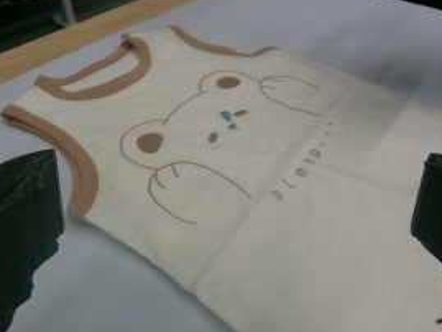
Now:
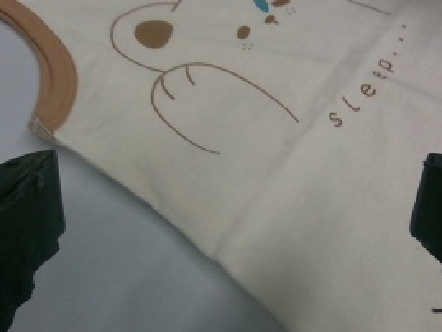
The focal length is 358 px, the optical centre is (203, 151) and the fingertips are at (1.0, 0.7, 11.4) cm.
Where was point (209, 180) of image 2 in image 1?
[188, 241]
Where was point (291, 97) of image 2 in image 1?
[246, 181]
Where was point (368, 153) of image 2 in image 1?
[300, 217]
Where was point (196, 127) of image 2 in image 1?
[179, 206]
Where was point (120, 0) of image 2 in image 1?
[127, 120]
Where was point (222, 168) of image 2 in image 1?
[197, 232]
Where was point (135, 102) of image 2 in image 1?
[138, 191]
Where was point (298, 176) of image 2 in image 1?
[249, 235]
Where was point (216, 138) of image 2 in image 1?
[193, 213]
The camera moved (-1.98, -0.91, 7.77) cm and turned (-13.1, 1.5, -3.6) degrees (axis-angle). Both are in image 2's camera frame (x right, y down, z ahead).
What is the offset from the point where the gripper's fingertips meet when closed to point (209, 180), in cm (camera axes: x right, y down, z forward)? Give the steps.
Same point in image 1: (188, 241)
Lens distortion: small
Corrected for the turn = (188, 241) rotated by (13.1, -1.5, 3.6) degrees = (176, 156)
Disparity in x = 176 − 209 = -33 px
Pixels from centre = 176 − 203 = -27 px
Depth = (focal length × move right − pixels from centre × move ahead) ÷ disparity = (358 × (-1.98) − (-27) × 7.77) ÷ (-33) = (-708.84 − (-209.79)) ÷ (-33) = -499.05 ÷ (-33) = 15.1 cm
Right of the camera = (x − centre x) × depth ÷ focal length = (209 − 203) × 15.1 ÷ 358 = 0.3 cm
Down from the camera = (y − centre y) × depth ÷ focal length = (180 − 151) × 15.1 ÷ 358 = 1.2 cm
From the fingertips = (right, down, depth) − fingertips = (0.3, 1.2, 15.1) − (1.0, 0.7, 11.4) = (-0.7, 0.5, 3.7) cm
Would closing now pinch that exact spot? no
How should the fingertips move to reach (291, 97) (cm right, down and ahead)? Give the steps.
Same point in image 1: (246, 181)
Lens distortion: small
Corrected for the turn = (246, 181) rotated by (13.1, -1.5, 3.6) degrees = (237, 101)
Disparity in x = 237 − 291 = -54 px
Pixels from centre = 237 − 203 = 34 px
Depth = (focal length × move right − pixels from centre × move ahead) ÷ disparity = (358 × (-1.98) − 34 × 7.77) ÷ (-54) = (-708.84 − 264.18) ÷ (-54) = -973.02 ÷ (-54) = 18.0 cm
Right of the camera = (x − centre x) × depth ÷ focal length = (291 − 203) × 18.0 ÷ 358 = 4.4 cm
Down from the camera = (y − centre y) × depth ÷ focal length = (97 − 151) × 18.0 ÷ 358 = -2.7 cm
From the fingertips = (right, down, depth) − fingertips = (4.4, -2.7, 18.0) − (1.0, 0.7, 11.4) = (3.4, -3.4, 6.6) cm
Would closing now pinch that exact spot? no
